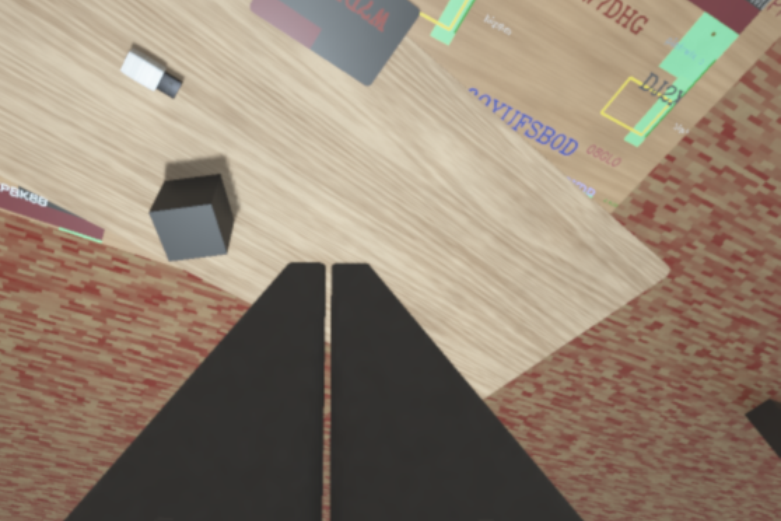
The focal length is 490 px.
> How far is the block laterally from where the fingertips are? Measure in mm. Format: JSON Positive means right.
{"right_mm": -89}
> Please estimate how far the card lies ahead of the gripper tips along its pointing axis. Measure in mm. Format: JSON
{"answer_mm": 227}
> Where's the plug relative to the claw, left or right? Format: JSON
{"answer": "left"}
> left or right to line up w/ the spot at <220, 20>? Format: JSON
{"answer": "left"}
> Looking at the image, how far left or right of the fingertips is the spot at <496, 299>? Measure in mm. Format: JSON Count right as positive.
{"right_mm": 142}
